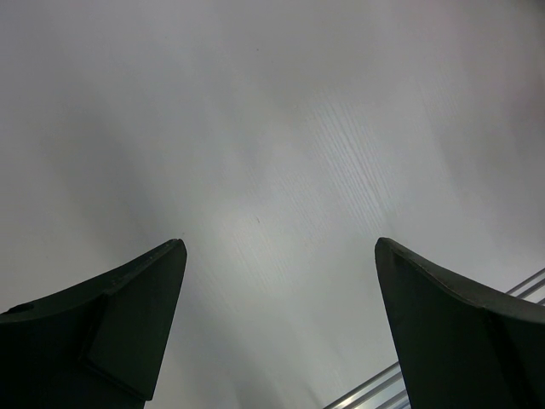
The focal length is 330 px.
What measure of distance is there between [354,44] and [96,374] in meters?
0.400

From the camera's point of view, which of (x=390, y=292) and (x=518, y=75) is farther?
(x=518, y=75)

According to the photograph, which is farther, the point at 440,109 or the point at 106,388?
the point at 440,109

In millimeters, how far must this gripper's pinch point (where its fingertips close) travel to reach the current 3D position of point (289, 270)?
263

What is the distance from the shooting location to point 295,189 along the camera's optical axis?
0.391 metres

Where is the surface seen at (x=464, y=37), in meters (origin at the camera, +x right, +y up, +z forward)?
(0.233, 0.208, 0.408)

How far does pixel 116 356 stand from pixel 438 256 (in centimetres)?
44.4

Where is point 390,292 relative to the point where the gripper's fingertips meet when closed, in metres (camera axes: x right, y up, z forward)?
(0.043, -0.015, -0.021)

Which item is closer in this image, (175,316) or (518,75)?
(175,316)

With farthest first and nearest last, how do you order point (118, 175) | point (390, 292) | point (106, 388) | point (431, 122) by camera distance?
point (431, 122) > point (118, 175) > point (390, 292) > point (106, 388)

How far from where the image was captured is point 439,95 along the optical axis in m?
0.412

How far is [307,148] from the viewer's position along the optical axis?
387 millimetres

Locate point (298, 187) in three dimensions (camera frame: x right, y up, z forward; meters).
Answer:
(0.025, 0.020, 0.392)

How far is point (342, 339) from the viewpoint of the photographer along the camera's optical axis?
0.434m

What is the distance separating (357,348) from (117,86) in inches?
16.75

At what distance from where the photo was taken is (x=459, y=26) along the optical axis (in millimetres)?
404

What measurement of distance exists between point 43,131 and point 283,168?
0.249 metres

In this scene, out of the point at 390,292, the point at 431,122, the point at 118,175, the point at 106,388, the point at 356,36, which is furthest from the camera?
the point at 431,122

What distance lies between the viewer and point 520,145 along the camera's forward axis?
1.466 feet

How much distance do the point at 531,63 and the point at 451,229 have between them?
0.241 meters

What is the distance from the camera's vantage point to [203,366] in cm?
40.0

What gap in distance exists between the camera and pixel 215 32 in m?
0.349

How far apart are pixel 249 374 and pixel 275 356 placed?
0.038 m

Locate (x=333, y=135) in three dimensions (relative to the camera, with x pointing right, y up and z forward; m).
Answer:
(0.066, 0.082, 0.391)

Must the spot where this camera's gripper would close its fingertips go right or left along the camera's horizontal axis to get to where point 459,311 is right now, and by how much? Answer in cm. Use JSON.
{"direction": "right", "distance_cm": 4.3}

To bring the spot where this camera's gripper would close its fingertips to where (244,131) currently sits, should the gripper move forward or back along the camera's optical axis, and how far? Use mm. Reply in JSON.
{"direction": "forward", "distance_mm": 220}

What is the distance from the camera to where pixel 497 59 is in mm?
421
